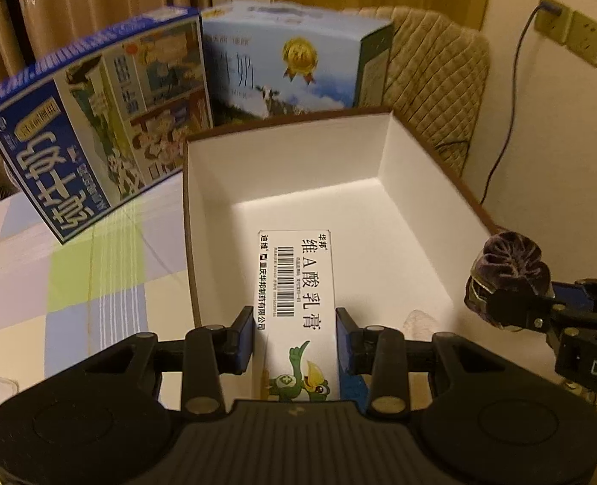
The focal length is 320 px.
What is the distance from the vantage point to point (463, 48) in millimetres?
510

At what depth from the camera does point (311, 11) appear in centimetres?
33.8

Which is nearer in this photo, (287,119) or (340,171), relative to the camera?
(287,119)

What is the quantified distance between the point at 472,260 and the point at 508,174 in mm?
542

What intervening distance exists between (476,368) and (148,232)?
38.8 centimetres

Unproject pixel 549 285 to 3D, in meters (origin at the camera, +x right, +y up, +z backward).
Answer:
(0.140, -0.025, -0.137)

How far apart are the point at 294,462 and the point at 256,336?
0.09m

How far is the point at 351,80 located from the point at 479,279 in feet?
0.84

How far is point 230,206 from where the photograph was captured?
1.302 ft

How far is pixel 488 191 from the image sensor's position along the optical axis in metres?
0.73

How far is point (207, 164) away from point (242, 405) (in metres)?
0.32

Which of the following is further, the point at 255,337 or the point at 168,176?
the point at 168,176

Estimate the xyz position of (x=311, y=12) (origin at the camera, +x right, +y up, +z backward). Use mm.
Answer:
(17, 297, -336)

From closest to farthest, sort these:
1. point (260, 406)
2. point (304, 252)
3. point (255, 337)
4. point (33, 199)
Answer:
point (260, 406), point (255, 337), point (304, 252), point (33, 199)

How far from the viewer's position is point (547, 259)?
59.6 centimetres

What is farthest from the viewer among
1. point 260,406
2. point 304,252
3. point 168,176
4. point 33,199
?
point 168,176

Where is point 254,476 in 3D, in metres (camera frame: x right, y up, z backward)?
(-0.007, -0.039, -0.042)

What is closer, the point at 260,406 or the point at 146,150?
the point at 260,406

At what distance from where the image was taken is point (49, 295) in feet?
1.02

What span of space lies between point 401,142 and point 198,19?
0.29 metres

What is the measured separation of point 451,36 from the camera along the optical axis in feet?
1.61

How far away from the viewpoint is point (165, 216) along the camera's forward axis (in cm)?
39.1

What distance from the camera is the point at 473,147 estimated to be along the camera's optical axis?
0.73m
